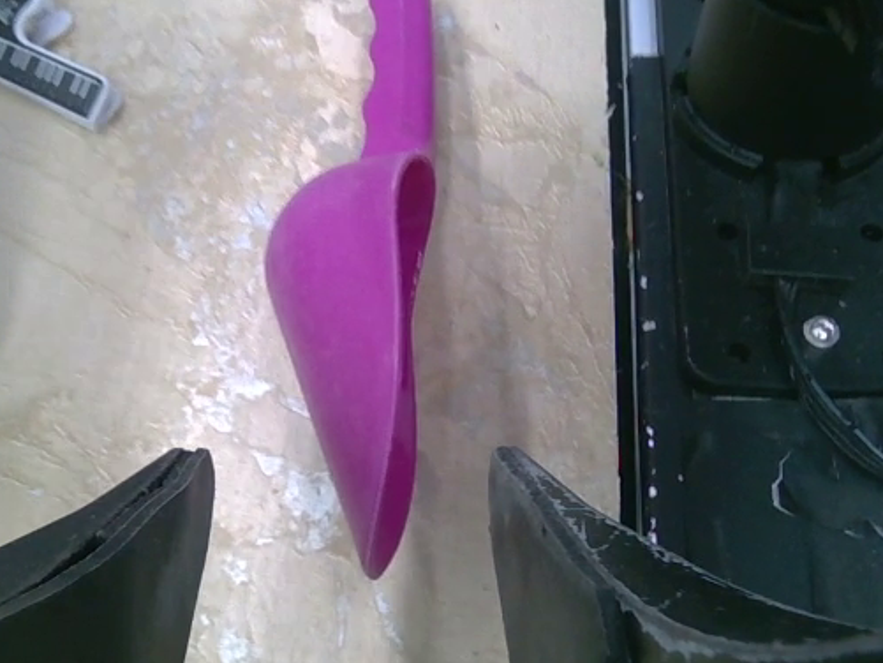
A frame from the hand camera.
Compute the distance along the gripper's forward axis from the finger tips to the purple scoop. ~6.5 cm
